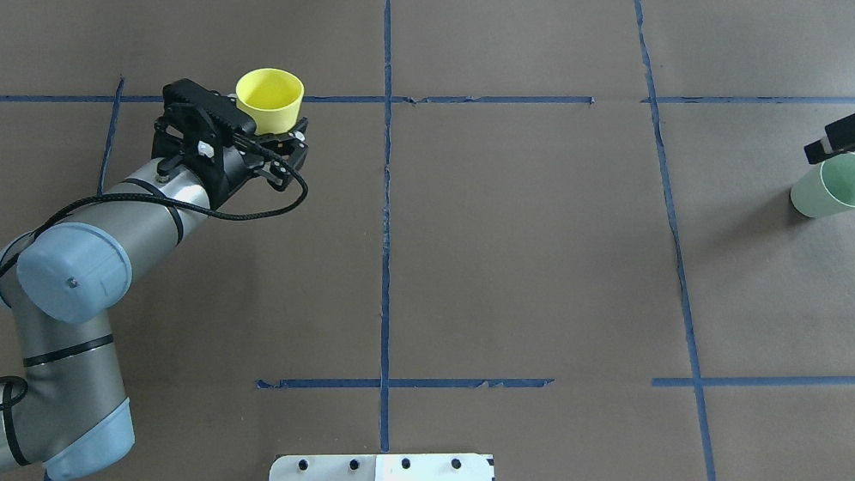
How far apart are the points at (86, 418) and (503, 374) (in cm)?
47.1
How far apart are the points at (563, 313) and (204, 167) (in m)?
0.496
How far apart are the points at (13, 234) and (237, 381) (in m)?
0.374
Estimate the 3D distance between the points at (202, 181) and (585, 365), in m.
0.525
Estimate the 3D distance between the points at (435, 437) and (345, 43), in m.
0.575
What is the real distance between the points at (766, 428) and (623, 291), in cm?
22.8
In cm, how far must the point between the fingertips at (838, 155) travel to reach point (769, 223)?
19.7
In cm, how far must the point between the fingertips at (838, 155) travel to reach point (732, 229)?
19.8
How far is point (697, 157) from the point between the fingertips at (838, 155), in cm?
21.1
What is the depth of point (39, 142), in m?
0.866
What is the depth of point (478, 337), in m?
0.776
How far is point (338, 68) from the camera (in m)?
0.916
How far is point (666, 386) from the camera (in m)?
0.759
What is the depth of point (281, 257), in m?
0.814
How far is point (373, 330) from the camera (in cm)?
78.0
